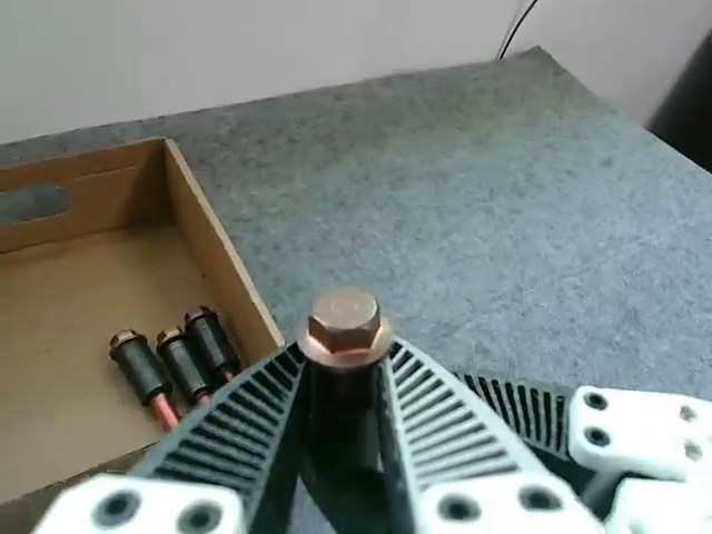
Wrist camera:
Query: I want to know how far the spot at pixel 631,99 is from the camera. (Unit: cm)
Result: 90.1 cm.
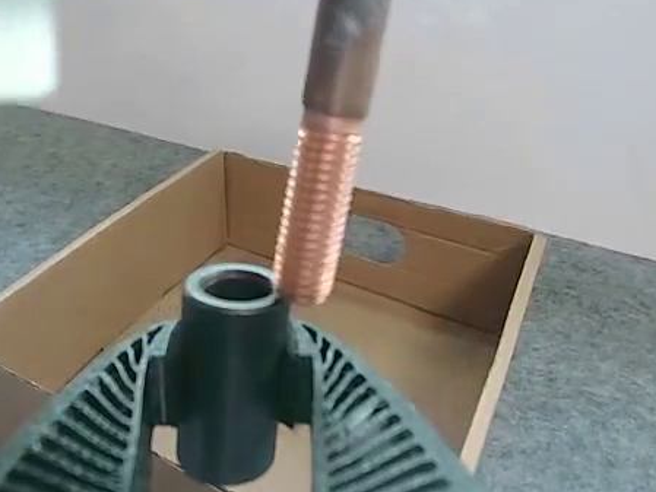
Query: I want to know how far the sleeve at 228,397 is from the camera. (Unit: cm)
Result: 11.1 cm.
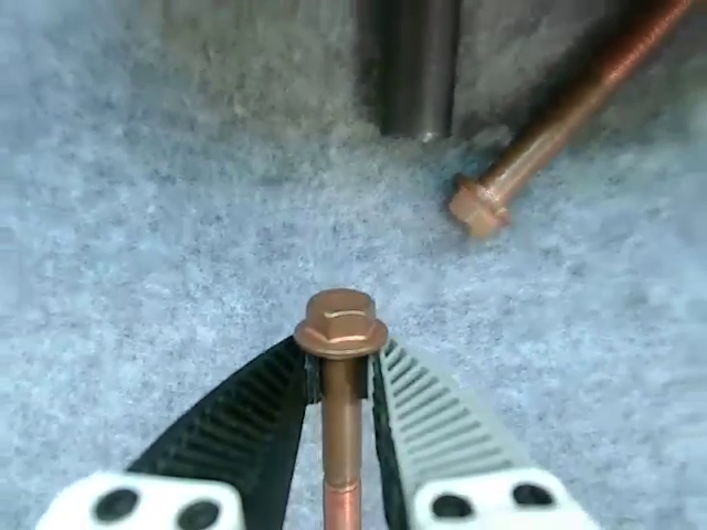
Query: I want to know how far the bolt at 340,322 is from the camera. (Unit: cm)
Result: 10.8 cm.
